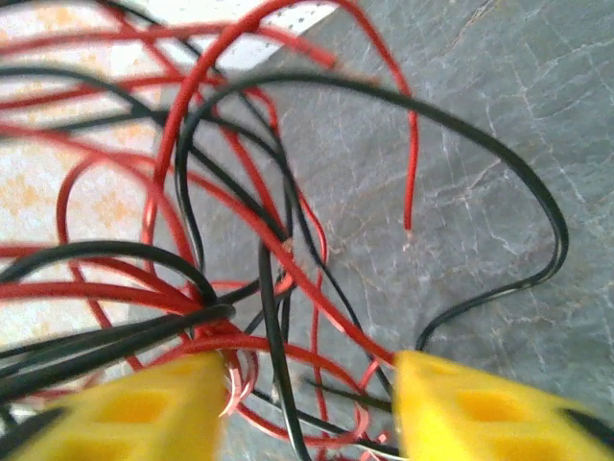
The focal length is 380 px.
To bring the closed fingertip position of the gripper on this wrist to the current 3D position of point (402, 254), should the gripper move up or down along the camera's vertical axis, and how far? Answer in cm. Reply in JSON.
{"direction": "up", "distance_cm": 2.3}

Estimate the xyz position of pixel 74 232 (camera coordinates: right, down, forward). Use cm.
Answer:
(-37.1, 0.9, 58.3)

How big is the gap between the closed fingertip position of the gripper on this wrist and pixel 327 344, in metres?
0.121

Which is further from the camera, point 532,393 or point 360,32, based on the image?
point 360,32

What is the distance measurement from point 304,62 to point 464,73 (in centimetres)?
13.6

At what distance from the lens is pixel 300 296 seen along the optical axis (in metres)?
0.236

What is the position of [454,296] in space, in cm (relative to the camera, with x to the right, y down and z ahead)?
(5.9, 2.8, 15.4)

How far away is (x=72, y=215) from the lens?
58.1 centimetres

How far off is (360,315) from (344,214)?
5.7 cm

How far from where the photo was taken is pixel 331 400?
0.659 ft

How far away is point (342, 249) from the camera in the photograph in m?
0.212

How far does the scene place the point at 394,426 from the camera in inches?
6.56

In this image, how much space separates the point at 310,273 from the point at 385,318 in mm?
64

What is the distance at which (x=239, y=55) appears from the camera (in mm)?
286

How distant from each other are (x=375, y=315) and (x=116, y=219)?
1.846 feet

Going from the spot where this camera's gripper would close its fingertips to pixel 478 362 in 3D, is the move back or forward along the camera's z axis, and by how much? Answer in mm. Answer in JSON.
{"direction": "forward", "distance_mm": 49}

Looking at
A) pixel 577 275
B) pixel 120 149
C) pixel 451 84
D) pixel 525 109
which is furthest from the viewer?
pixel 120 149

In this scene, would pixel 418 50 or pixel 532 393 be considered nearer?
pixel 532 393

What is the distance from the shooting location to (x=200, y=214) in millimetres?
387

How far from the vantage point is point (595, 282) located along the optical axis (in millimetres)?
117

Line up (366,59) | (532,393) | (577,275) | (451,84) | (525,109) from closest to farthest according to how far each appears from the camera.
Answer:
1. (532,393)
2. (577,275)
3. (525,109)
4. (451,84)
5. (366,59)

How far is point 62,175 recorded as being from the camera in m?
0.574

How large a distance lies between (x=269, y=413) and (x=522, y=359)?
6.66 inches

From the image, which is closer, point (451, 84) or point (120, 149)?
point (451, 84)

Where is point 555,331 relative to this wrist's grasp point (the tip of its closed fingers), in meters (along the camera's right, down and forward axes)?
(0.081, 0.000, 0.031)

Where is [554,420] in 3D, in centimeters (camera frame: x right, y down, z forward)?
(3.9, 3.1, 6.0)

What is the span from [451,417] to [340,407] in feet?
0.485
